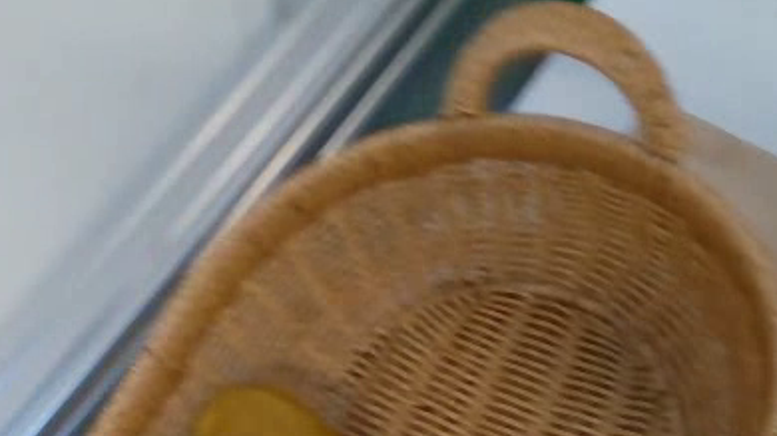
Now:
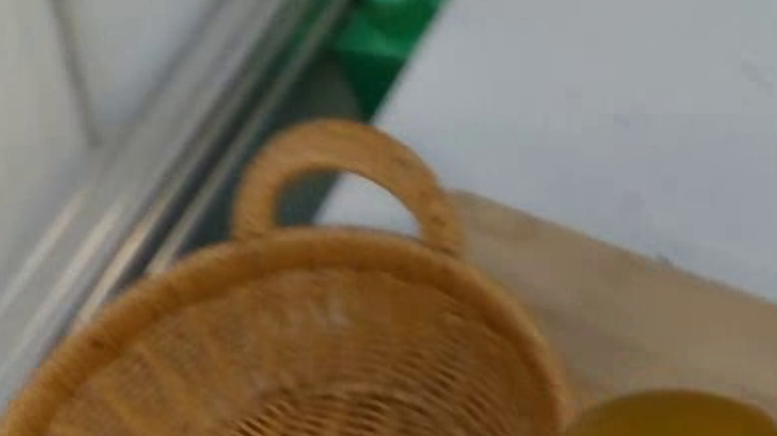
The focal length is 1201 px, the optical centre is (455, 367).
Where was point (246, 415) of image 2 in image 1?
[426, 301]
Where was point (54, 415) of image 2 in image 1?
[248, 271]
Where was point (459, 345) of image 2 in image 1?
[660, 260]
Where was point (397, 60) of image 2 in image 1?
out of view
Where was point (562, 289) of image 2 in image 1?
[766, 218]
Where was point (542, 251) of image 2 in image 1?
[748, 177]
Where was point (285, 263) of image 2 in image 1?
[495, 154]
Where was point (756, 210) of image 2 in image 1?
out of view
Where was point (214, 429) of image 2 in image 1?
[393, 310]
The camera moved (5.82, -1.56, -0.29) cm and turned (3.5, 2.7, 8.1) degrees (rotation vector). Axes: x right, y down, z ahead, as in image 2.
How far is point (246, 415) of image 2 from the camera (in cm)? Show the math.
In image 1: (426, 301)
Lens distortion: small
Without the rotation = (426, 301) rotated by (-3.5, -2.7, -8.1) degrees = (366, 383)
Disparity in x = 366 - 246 = 120 px
Pixels from centre = 366 - 455 = -89 px
Depth = (focal length × move right - pixels from centre × move ahead) / disparity = (1201 × 5.82 - (-89) × (-0.29)) / 120 = (6989.82 - 25.81) / 120 = 6964.01 / 120 = 58.0 cm
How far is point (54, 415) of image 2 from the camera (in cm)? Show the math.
In image 1: (248, 271)
Lens distortion: small
Without the rotation = (248, 271) rotated by (-3.5, -2.7, -8.1) degrees = (184, 378)
Disparity in x = 184 - 54 = 130 px
Pixels from centre = 184 - 455 = -271 px
Depth = (focal length × move right - pixels from centre × move ahead) / disparity = (1201 × 5.82 - (-271) × (-0.29)) / 130 = (6989.82 - 78.59) / 130 = 6911.23 / 130 = 53.2 cm
